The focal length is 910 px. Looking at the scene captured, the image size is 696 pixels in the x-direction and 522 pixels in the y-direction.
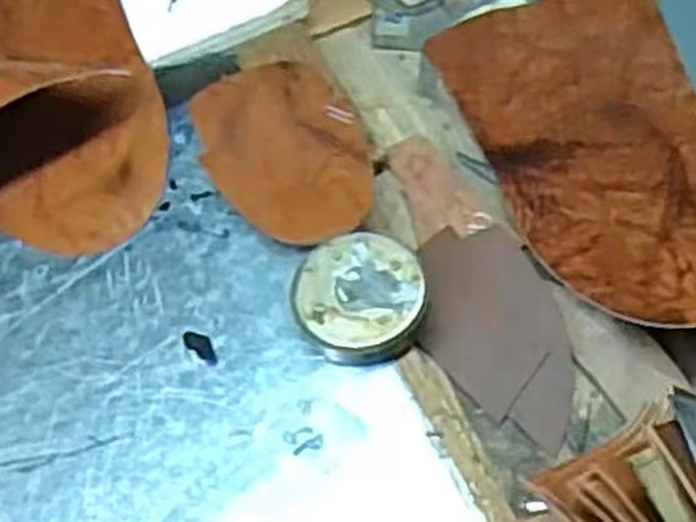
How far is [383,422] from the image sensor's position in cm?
50.2

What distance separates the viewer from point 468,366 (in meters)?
0.544

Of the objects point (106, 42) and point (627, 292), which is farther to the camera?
point (106, 42)

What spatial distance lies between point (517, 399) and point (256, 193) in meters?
0.207

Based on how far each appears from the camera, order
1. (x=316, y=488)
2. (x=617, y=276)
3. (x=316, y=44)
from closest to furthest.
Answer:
1. (x=316, y=488)
2. (x=617, y=276)
3. (x=316, y=44)

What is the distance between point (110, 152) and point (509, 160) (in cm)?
26.7

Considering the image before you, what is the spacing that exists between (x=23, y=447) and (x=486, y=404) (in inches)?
10.48

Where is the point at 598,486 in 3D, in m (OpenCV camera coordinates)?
(0.078, 0.071, 0.288)

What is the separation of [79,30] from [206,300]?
23.4cm

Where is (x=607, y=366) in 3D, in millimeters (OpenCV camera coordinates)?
(149, 61, 528)

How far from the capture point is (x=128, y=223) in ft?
1.929

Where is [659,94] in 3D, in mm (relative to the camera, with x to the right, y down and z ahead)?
(213, -114, 630)

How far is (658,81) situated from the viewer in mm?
634

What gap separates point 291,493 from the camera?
0.486 metres

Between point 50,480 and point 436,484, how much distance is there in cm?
21.3

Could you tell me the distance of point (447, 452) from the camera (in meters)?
0.489

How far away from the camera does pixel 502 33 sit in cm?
66.6

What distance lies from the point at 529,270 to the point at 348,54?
235 millimetres

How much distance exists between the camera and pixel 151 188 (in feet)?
1.963

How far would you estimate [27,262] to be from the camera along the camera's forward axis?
1.903 feet

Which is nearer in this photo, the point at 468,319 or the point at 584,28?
the point at 468,319

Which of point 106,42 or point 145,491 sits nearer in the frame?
point 145,491

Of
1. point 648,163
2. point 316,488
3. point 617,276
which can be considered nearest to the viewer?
point 316,488
